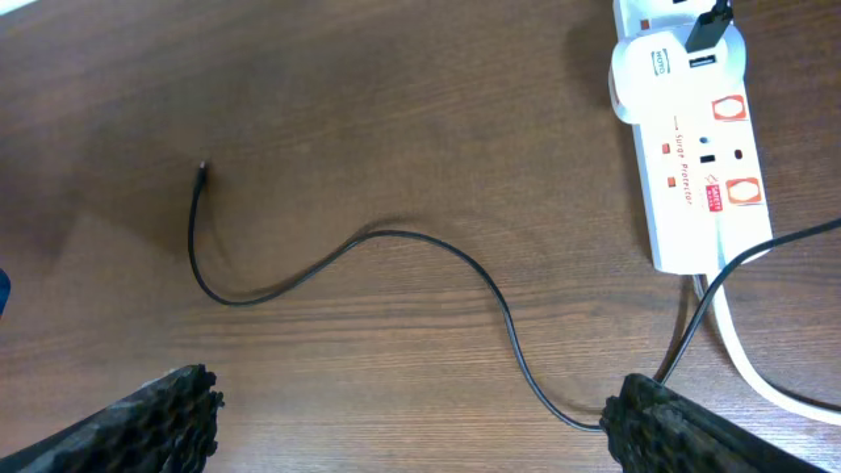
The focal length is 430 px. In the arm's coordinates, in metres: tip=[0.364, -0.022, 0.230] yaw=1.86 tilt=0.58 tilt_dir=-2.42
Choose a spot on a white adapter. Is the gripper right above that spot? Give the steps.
White adapter: pixel (678, 96)
Where the gripper would land: (502, 310)
Gap right in the picture ≈ 0.109 m
Gap up in the picture ≈ 0.132 m
Picture right, in the arm's axes = (cos(yaw), sin(yaw)) = (cos(1.86), sin(1.86)) = (-0.285, 0.958)
Picture up, in the arm's axes = (-sin(yaw), cos(yaw)) = (-0.958, -0.285)
Move = gap right × picture right + gap up × picture up = 0.109 × (-0.285, 0.958) + 0.132 × (-0.958, -0.285) = (-0.158, 0.067) m
New position = tip + move = (0.364, -0.022) + (-0.158, 0.067) = (0.206, 0.045) m
Distance to move = √((-0.158)² + 0.067²) = 0.172 m
Lined up (within 0.02 m)? 0.172 ≥ 0.02, so no
